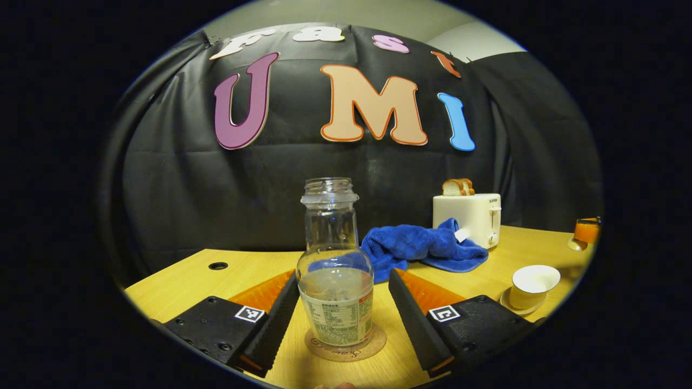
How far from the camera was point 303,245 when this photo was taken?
0.457m

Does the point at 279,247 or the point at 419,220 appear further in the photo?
the point at 419,220

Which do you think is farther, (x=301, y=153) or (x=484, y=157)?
(x=484, y=157)

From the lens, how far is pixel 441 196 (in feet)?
1.553

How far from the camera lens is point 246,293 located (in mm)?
92

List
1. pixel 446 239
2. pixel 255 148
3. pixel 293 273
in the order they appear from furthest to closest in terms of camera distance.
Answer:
pixel 255 148
pixel 446 239
pixel 293 273

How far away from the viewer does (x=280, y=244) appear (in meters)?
0.444

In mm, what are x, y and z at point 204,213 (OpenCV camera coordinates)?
(-418, 52, 389)

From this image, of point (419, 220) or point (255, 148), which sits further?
point (419, 220)

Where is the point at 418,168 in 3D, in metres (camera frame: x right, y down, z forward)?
(0.229, -0.105, 0.500)

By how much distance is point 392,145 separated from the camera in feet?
1.543

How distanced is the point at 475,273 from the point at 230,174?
0.643 meters

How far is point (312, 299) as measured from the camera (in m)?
0.099

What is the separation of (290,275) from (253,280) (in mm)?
220

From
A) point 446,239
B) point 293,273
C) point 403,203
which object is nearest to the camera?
point 293,273

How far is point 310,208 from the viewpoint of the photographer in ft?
0.359

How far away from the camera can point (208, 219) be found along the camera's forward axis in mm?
393

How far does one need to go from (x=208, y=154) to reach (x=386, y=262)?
562 mm

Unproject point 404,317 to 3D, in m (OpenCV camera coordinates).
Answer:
(0.041, 0.095, 0.088)

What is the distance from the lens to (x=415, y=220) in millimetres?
517

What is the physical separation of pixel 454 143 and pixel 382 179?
361 millimetres

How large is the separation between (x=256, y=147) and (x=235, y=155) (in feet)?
0.223

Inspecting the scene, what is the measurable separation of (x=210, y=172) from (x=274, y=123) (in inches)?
9.74
